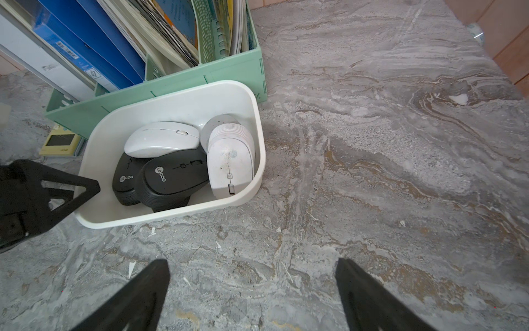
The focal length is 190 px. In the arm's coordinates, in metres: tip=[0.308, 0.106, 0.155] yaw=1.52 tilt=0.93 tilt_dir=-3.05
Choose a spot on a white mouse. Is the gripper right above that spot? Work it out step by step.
White mouse: pixel (160, 138)
Going straight down, the gripper lands at: (278, 264)
Offset right in the picture ≈ -0.161 m
Offset up in the picture ≈ 0.154 m
Picture right, in the arm's axes = (cos(yaw), sin(yaw)) = (cos(1.52), sin(1.52)) = (0.051, 0.999)
Picture up, in the arm's axes = (-sin(yaw), cos(yaw)) = (-0.999, 0.051)
Move = offset right * picture right + offset up * picture up = -0.161 * (0.051, 0.999) + 0.154 * (-0.999, 0.051) = (-0.162, -0.153) m
New position = tip + move = (0.308, 0.106) + (-0.162, -0.153) = (0.146, -0.047) m
Length of the move = sqrt((-0.162)^2 + (-0.153)^2) = 0.223 m
Lined up (within 0.02 m)? 0.223 >= 0.02, so no
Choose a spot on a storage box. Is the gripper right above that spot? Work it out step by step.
Storage box: pixel (191, 106)
Going straight down, the gripper lands at: (278, 264)
Offset right in the picture ≈ -0.120 m
Offset up in the picture ≈ 0.204 m
Picture right, in the arm's axes = (cos(yaw), sin(yaw)) = (cos(1.52), sin(1.52)) = (0.051, 0.999)
Picture up, in the arm's axes = (-sin(yaw), cos(yaw)) = (-0.999, 0.051)
Move = offset right * picture right + offset up * picture up = -0.120 * (0.051, 0.999) + 0.204 * (-0.999, 0.051) = (-0.210, -0.109) m
New position = tip + move = (0.308, 0.106) + (-0.210, -0.109) = (0.098, -0.003) m
Length of the move = sqrt((-0.210)^2 + (-0.109)^2) = 0.237 m
Lined up (within 0.02 m)? 0.237 >= 0.02, so no
